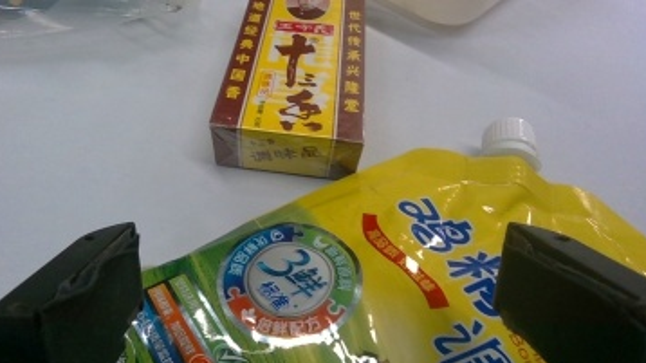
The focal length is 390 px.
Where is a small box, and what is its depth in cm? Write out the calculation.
Location: (287, 116)
Edges: (221, 86), (364, 89)
Size in pixels = sqrt((364 - 221)^2 + (89 - 86)^2) = 143 px
True size ≈ 6.0 cm
Distance from the camera = focal length * true size / size in pixels = 390 * 6.0 / 143 = 16.4 cm
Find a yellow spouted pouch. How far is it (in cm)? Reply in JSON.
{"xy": [318, 329], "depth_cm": 11.0}
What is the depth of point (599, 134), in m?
0.188
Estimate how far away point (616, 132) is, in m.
0.190
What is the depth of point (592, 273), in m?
0.069
